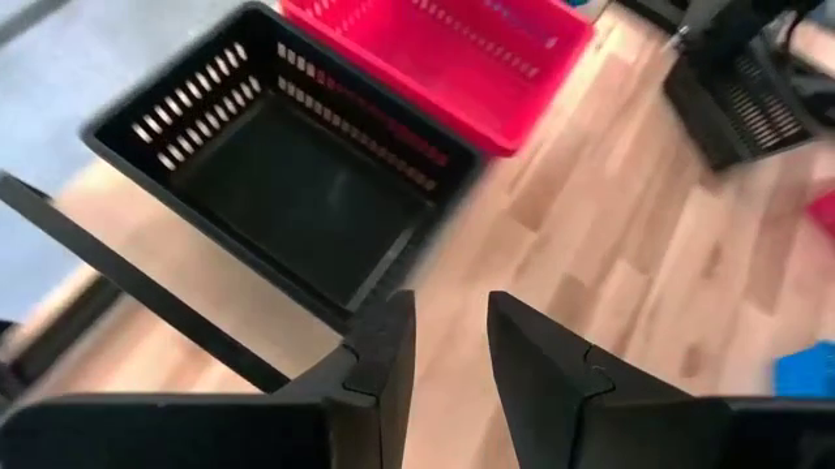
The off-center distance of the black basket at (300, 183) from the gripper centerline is 81 millimetres to the left.
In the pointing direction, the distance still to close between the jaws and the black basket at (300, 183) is 147 millimetres.
